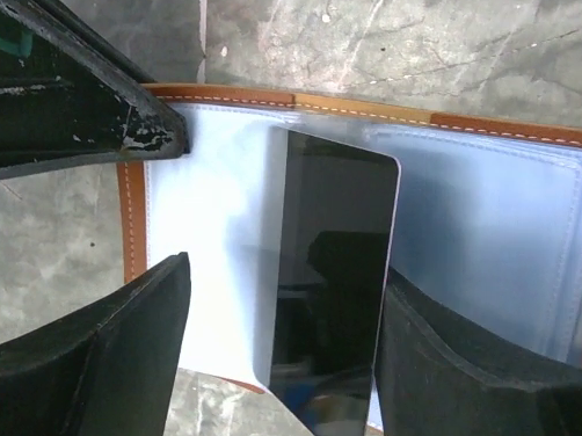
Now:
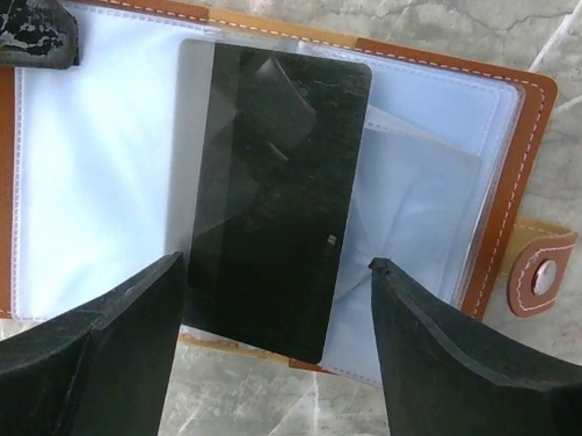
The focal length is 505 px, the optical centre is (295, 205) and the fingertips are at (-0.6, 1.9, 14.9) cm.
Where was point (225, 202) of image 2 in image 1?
[295, 262]
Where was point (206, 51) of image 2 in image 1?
[282, 138]
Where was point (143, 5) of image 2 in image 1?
[239, 98]
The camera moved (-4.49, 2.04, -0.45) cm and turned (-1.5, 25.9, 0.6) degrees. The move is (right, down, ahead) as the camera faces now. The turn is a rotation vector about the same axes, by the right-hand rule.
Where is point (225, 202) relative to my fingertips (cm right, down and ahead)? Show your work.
Same point in image 1: (295, 262)
Lens distortion: small
Without the rotation = (295, 262) rotated by (1.5, -25.9, -0.6) degrees = (51, 255)
Shift in x = 51 - 225 = -174 px
Pixels from centre = 51 - 295 = -244 px
Depth = (focal length · move right - pixels from centre · move ahead) / shift = (505 · (-4.49) - (-244) · (-0.45)) / (-174) = (-2267.45 - 109.8) / (-174) = -2377.25 / (-174) = 13.7 cm
Right of the camera = (x - centre x) · depth / focal length = (225 - 295) · 13.7 / 505 = -1.9 cm
Down from the camera = (y - centre y) · depth / focal length = (202 - 205) · 13.7 / 505 = -0.1 cm
Offset = (right, down, depth) - fingertips = (-1.9, -0.1, 13.7) - (-0.6, 1.9, 14.9) = (-1.3, -2.0, -1.2) cm
Between the fingers? no
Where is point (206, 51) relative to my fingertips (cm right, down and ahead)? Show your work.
Same point in image 1: (282, 138)
Lens distortion: small
Without the rotation = (282, 138) rotated by (1.5, -25.9, -0.6) degrees = (32, 116)
Shift in x = 32 - 206 = -174 px
Pixels from centre = 32 - 295 = -263 px
Depth = (focal length · move right - pixels from centre · move ahead) / shift = (505 · (-4.49) - (-263) · (-0.45)) / (-174) = (-2267.45 - 118.35) / (-174) = -2385.8 / (-174) = 13.7 cm
Right of the camera = (x - centre x) · depth / focal length = (206 - 295) · 13.7 / 505 = -2.4 cm
Down from the camera = (y - centre y) · depth / focal length = (51 - 205) · 13.7 / 505 = -4.2 cm
Offset = (right, down, depth) - fingertips = (-2.4, -4.2, 13.7) - (-0.6, 1.9, 14.9) = (-1.8, -6.1, -1.2) cm
Between the fingers? no
